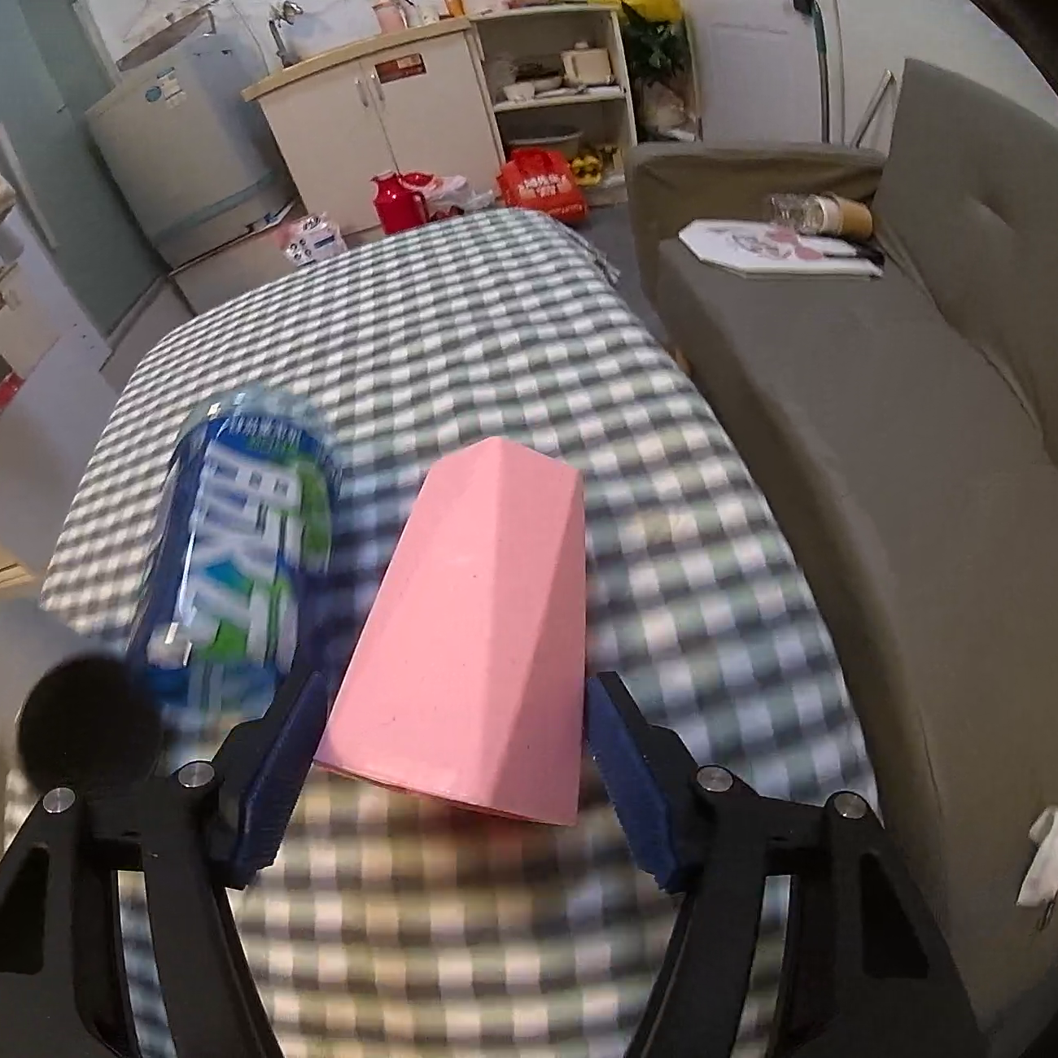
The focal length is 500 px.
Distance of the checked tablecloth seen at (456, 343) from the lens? Roughly 25.8 cm
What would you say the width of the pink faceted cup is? Roughly 5.2 cm
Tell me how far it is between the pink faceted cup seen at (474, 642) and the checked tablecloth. Roughly 20.4 cm
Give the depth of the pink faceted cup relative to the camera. Roughly 10.1 cm
